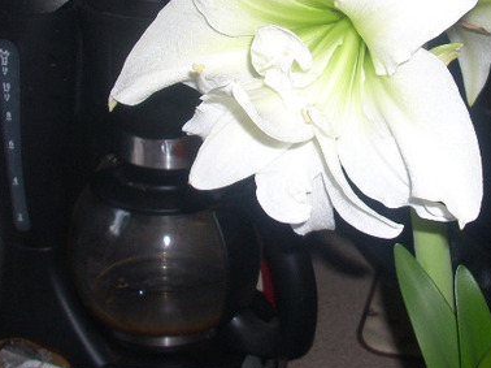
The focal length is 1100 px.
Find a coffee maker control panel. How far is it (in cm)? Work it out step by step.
Location: (11, 124)
Edges: (3, 39), (21, 230)
Size in pixels = sqrt((21 - 3)^2 + (230 - 39)^2) = 192 px
True size: about 12.7 cm
Distance from the camera = focal length * true size / size in pixels = 1100 * 12.7 / 192 = 72.8 cm
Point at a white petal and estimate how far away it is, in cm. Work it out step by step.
Location: (433, 135)
Edges: (407, 61), (464, 224)
Size in pixels = sqrt((464 - 407)^2 + (224 - 61)^2) = 173 px
True size: about 7.9 cm
Distance from the camera = focal length * true size / size in pixels = 1100 * 7.9 / 173 = 50.2 cm
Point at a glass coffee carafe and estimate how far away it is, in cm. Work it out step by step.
Location: (160, 247)
Edges: (118, 154), (201, 338)
Size in pixels = sqrt((201 - 118)^2 + (338 - 154)^2) = 202 px
True size: about 14.8 cm
Distance from the camera = focal length * true size / size in pixels = 1100 * 14.8 / 202 = 80.6 cm
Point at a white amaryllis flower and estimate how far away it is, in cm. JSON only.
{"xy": [314, 55], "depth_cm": 54.7}
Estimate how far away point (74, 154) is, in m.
0.761
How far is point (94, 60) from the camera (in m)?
0.722
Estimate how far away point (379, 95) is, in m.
0.526
